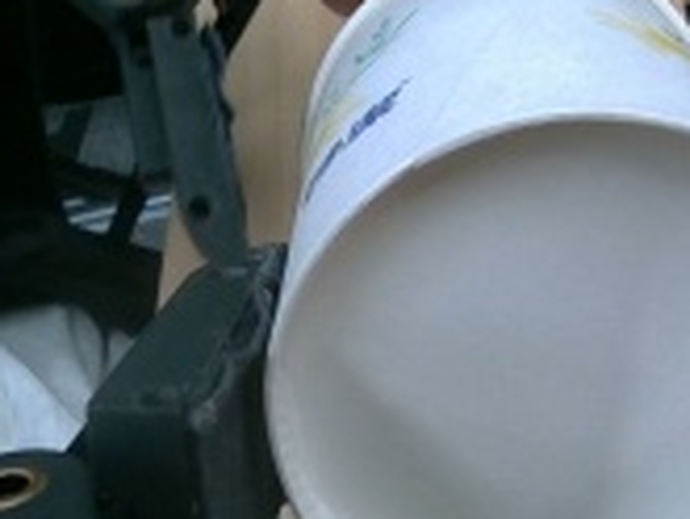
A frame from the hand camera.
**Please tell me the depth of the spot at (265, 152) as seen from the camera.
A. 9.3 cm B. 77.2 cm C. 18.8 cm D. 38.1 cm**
D.

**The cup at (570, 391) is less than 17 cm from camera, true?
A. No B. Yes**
B.

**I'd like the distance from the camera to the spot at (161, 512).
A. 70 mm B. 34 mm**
A.

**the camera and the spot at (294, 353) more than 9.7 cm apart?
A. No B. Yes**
A.

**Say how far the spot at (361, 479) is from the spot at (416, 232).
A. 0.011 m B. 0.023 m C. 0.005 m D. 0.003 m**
B.

